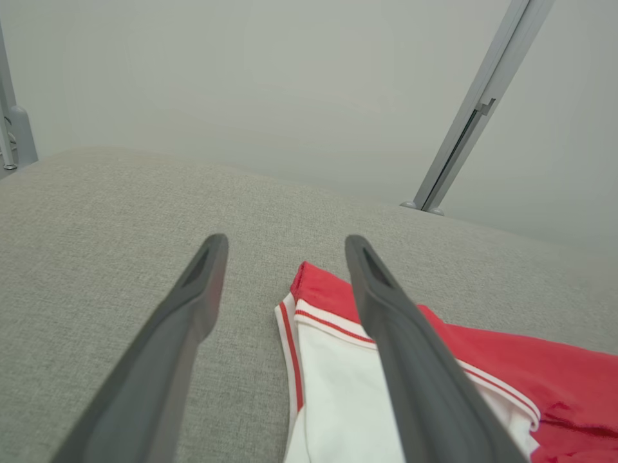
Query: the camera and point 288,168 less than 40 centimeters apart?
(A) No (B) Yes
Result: A
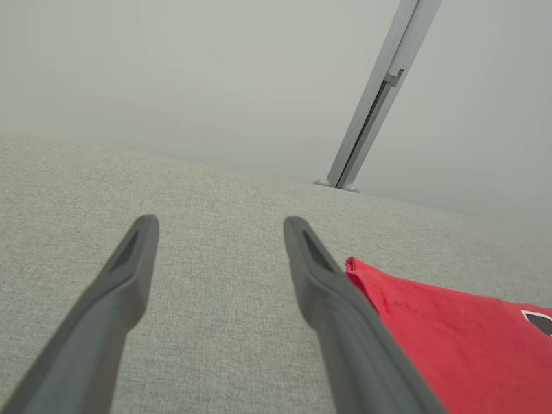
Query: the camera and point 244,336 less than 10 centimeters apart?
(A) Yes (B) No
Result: B
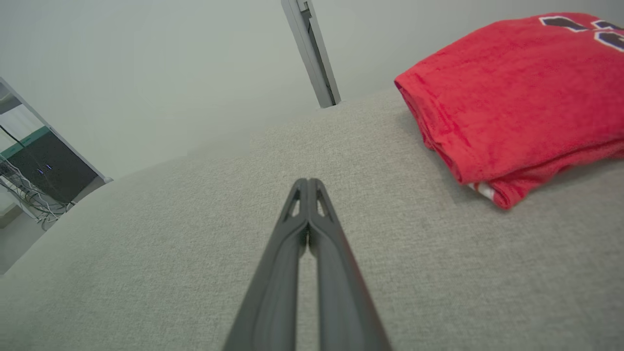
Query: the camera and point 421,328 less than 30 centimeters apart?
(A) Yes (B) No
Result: A
